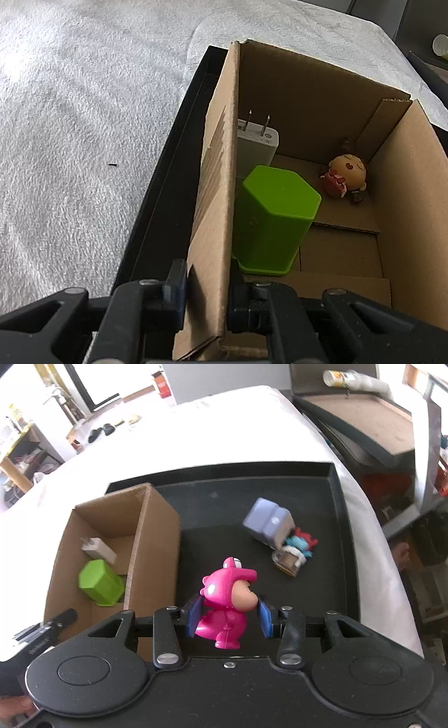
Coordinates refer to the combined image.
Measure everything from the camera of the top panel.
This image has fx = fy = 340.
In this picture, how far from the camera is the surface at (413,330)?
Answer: That's 6.6 centimeters.
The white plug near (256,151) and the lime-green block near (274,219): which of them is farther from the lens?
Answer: The white plug is deeper.
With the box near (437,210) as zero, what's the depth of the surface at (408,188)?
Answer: Around 3.7 centimeters deeper.
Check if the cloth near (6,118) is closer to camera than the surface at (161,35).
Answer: Yes.
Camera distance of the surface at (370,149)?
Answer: It's roughly 27.9 centimeters from the lens.
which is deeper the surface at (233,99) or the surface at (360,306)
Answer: The surface at (233,99), I'd say.
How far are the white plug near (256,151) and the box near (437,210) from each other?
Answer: It's about 12.9 centimeters.
